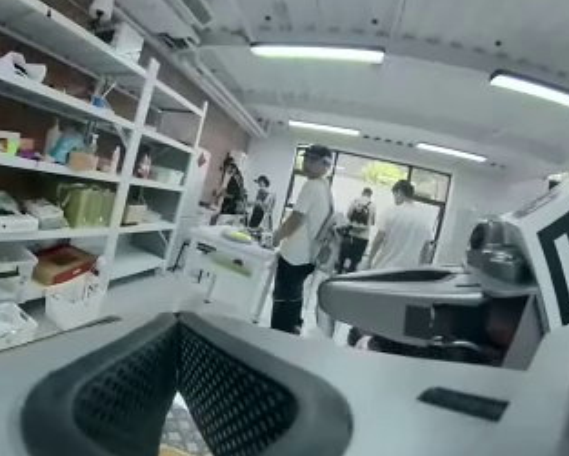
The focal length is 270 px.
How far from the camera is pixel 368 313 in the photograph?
0.178 m

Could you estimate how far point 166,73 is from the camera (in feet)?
8.952

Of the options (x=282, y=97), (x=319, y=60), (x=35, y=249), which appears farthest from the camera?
(x=282, y=97)

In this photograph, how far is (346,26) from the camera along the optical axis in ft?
7.777

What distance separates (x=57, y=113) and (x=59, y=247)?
1.160m

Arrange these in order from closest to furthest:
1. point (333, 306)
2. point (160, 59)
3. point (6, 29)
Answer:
point (333, 306) → point (6, 29) → point (160, 59)

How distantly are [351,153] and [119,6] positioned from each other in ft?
17.791

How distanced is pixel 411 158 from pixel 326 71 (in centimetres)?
358.6

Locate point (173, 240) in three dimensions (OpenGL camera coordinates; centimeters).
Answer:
(-120.2, -17.0, -289.9)

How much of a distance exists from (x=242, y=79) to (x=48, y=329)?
416.9 cm

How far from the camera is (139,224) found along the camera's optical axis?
218.7 centimetres

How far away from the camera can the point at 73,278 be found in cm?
159.7

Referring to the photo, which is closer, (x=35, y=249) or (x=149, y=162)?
(x=35, y=249)

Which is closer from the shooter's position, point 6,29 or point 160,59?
point 6,29

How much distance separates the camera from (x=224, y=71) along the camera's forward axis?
3.733m

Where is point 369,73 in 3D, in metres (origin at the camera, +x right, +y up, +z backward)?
(1.182, 1.842, -3.273)

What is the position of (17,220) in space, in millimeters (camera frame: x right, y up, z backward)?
(-1337, -22, -965)

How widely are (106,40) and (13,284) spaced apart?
1.788 m

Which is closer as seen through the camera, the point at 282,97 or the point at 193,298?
the point at 193,298

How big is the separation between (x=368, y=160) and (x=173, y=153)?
4638 millimetres

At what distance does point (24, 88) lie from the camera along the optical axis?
0.808 meters

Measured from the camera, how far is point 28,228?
104.7 centimetres

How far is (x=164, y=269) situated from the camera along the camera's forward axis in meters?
2.867
